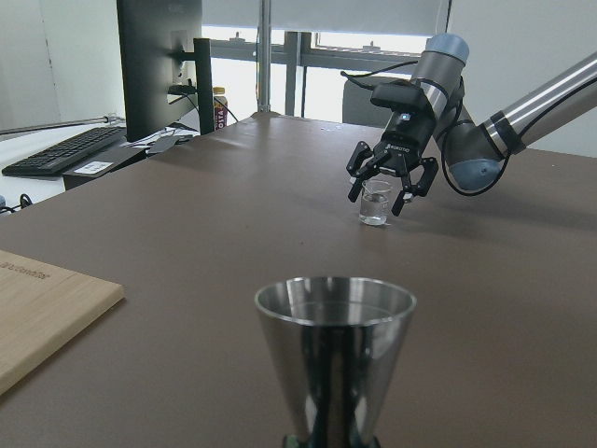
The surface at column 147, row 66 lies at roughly 37.5 in from the camera.
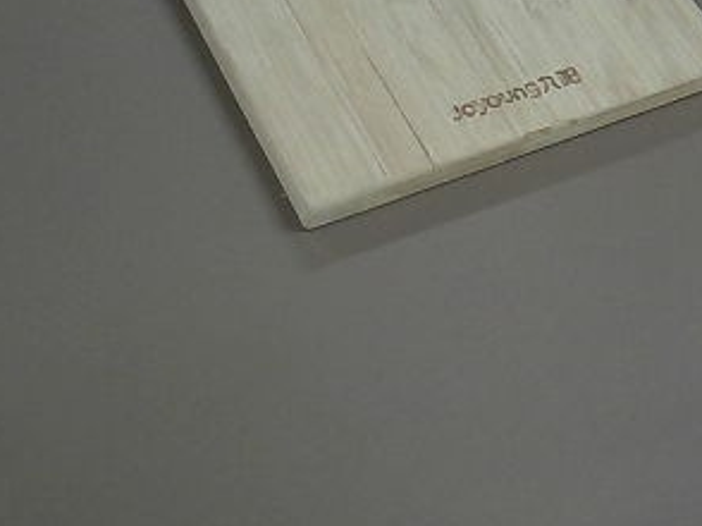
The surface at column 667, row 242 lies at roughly 20.1 in from the camera.
